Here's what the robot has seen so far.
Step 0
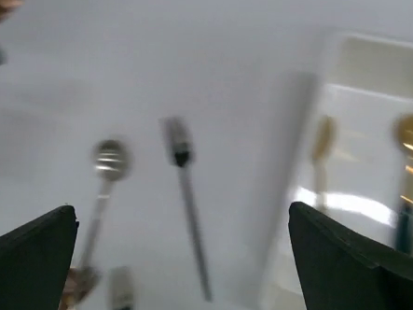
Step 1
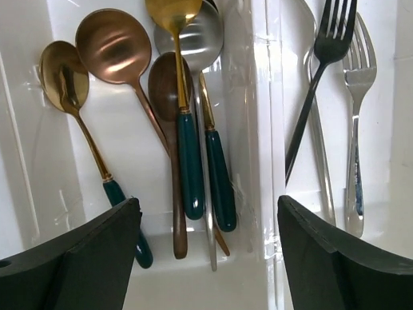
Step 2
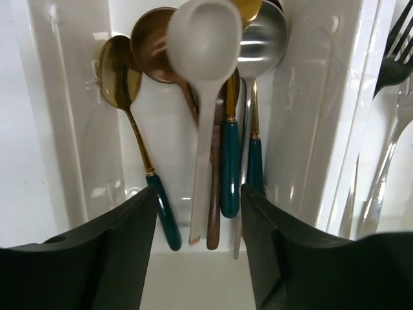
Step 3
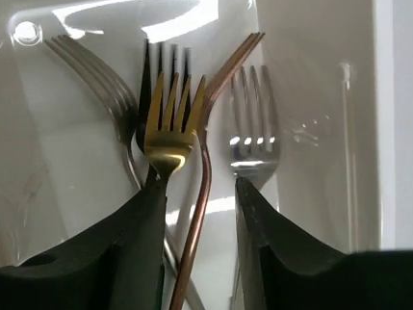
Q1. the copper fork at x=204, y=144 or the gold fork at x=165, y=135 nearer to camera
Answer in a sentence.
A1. Checking the copper fork at x=204, y=144 against the gold fork at x=165, y=135, the one with less depth is the gold fork.

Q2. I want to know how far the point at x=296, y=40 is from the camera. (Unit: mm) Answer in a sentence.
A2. Measured from the camera, the point at x=296, y=40 is 166 millimetres away.

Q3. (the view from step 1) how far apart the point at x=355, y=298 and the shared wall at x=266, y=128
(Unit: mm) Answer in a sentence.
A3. Measured in 3D, the distance from the point at x=355, y=298 to the shared wall at x=266, y=128 is 113 millimetres.

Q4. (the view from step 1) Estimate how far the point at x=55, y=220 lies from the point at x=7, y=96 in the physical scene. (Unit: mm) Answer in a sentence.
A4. From the point at x=7, y=96 to the point at x=55, y=220 it is 83 millimetres.

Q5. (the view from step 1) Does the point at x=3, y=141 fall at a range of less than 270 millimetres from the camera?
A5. Yes.

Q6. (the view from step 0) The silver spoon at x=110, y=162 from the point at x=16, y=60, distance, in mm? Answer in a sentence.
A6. The 3D distance between the silver spoon at x=110, y=162 and the point at x=16, y=60 comes to 231 millimetres.

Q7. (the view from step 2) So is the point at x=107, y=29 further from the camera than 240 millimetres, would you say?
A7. No.

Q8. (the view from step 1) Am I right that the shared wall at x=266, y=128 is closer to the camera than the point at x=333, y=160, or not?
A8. Yes.

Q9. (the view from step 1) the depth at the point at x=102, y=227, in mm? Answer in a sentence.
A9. Looking through the camera, the point at x=102, y=227 is about 105 millimetres away.

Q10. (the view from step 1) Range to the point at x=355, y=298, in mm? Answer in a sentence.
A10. The estimated depth of the point at x=355, y=298 from the camera is 62 millimetres.

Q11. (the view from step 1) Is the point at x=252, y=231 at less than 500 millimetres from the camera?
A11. Yes.

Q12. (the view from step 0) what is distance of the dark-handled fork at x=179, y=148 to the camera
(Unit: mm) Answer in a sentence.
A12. The distance between the lens and the dark-handled fork at x=179, y=148 is 445 millimetres.

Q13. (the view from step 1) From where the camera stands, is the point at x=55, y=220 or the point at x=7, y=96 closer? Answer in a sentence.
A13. Between the point at x=55, y=220 and the point at x=7, y=96, the one closer to the camera is the point at x=7, y=96.

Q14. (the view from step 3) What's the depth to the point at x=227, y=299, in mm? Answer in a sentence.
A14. The z-distance from the camera to the point at x=227, y=299 is 241 millimetres.

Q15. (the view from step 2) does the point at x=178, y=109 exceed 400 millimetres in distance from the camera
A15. No.

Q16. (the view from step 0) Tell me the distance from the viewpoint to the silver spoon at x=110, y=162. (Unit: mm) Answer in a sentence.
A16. The silver spoon at x=110, y=162 sits 441 millimetres from the camera.

